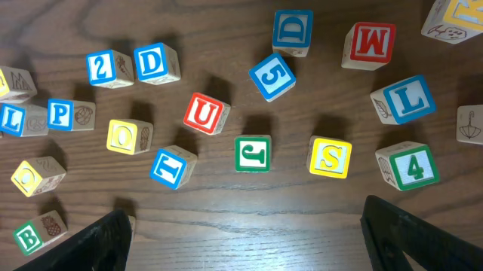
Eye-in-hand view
Operator: If you stood where the camera is, facing the same way, which way, left or right, would you turn your head to look straight at the yellow cube located at (329, 150)?
Robot: right
Operator: If a wipe transition reveals the image starting from the left edge, is the gripper revealed after or before the blue-framed cube located at (294, 21)?
Robot: before
Operator: Is 'go right' good advice for getting the gripper to the blue-framed cube located at (294, 21), judging by the camera view?
Robot: yes
